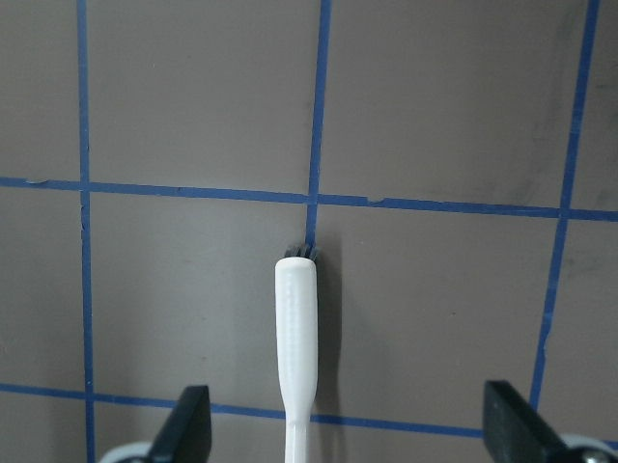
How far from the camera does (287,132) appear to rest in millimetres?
437

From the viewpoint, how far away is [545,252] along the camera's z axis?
43.8 centimetres

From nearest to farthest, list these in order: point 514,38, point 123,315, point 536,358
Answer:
point 514,38
point 536,358
point 123,315

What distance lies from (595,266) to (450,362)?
6.70 inches

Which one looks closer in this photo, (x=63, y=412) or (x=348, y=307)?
(x=348, y=307)

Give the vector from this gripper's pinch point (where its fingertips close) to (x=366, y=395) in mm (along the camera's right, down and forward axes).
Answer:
(44, 119, 315)

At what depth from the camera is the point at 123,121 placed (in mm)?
445

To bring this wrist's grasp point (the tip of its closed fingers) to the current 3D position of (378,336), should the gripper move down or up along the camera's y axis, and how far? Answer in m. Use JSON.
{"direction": "down", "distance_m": 0.052}

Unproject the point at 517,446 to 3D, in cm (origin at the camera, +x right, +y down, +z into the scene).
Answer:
(5.6, 6.0, 12.2)

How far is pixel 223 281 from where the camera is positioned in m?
0.468

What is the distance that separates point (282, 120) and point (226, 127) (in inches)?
2.21

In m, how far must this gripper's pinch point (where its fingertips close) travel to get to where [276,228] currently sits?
0.305

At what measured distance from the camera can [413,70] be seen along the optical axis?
42.1 cm

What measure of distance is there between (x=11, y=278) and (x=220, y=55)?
1.094ft

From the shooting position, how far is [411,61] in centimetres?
42.0

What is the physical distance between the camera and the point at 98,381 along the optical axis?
499mm

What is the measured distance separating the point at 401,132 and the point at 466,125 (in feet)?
0.203

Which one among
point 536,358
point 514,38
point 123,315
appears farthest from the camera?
point 123,315

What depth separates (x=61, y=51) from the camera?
0.436 metres

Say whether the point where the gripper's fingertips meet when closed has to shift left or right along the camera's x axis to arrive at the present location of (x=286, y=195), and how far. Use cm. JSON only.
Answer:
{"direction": "left", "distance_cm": 3.9}

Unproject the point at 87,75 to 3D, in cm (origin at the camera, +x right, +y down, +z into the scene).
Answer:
(-22.4, -15.1, 43.9)

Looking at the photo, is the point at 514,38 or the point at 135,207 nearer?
the point at 514,38

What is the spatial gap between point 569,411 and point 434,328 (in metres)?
0.166

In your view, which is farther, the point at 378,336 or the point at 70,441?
the point at 70,441

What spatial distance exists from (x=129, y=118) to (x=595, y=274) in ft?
1.591

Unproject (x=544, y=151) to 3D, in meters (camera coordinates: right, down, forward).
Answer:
(0.218, -0.073, 0.423)

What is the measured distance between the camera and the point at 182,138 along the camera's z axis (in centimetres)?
44.5
